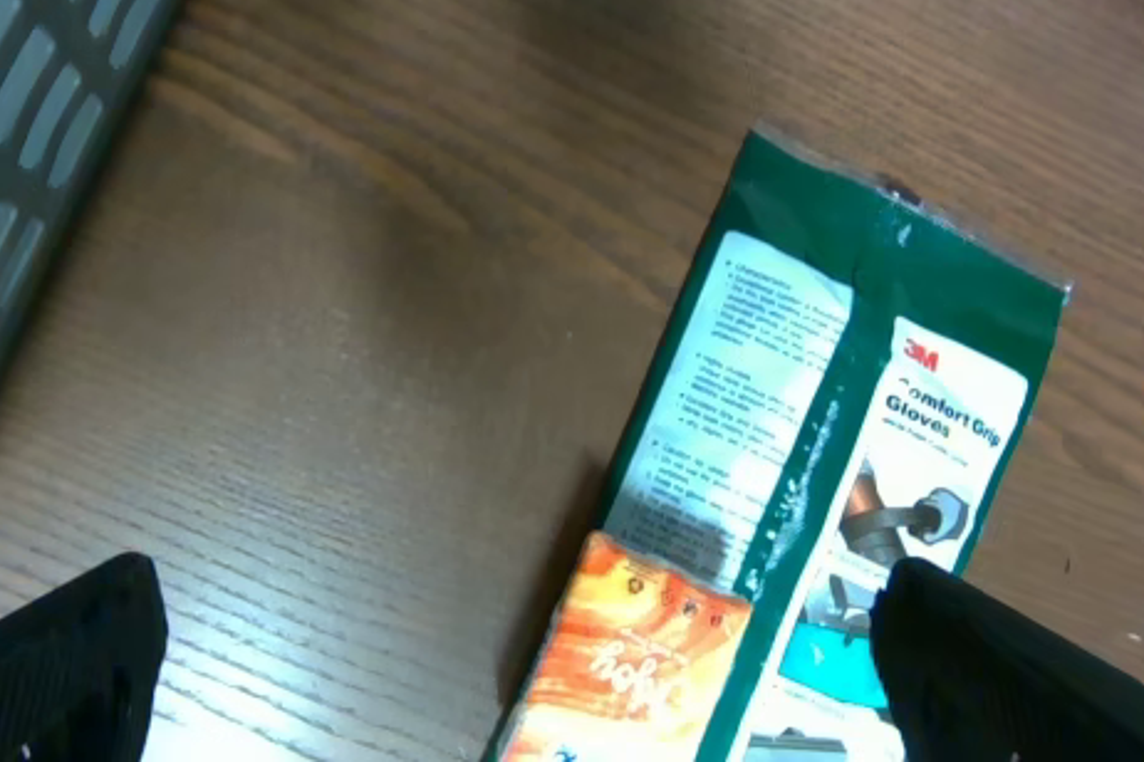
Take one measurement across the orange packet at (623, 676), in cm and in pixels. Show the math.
Real size ≈ 5.1 cm
Edges: (545, 643), (709, 713)
Size in the image = √((709 − 545)² + (713 − 643)²) = 178 px
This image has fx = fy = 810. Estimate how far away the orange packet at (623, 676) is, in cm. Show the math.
Distance = focal length × real size / size in the image = 810 × 5.1 / 178 = 23.2 cm
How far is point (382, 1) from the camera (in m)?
0.283
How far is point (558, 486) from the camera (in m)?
0.275
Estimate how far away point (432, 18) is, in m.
0.285
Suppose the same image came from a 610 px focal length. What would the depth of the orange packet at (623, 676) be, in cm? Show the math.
Distance = focal length × real size / size in the image = 610 × 5.1 / 178 = 17.5 cm
